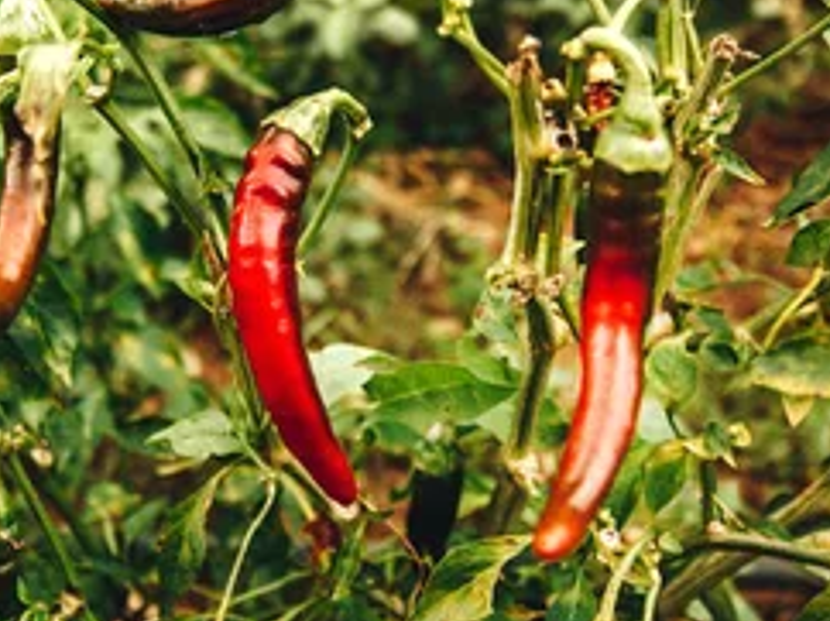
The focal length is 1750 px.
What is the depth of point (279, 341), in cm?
44.2
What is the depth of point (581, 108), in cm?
42.1
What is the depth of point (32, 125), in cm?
39.9
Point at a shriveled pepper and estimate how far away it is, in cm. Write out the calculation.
Position in the image: (612, 313)
Endpoints: (567, 554), (646, 80)
Size in the image = √((646 − 567)² + (554 − 80)²) = 481 px
Real size ≈ 11.0 cm
Depth = focal length × real size / size in the image = 1750 × 11.0 / 481 = 40.0 cm
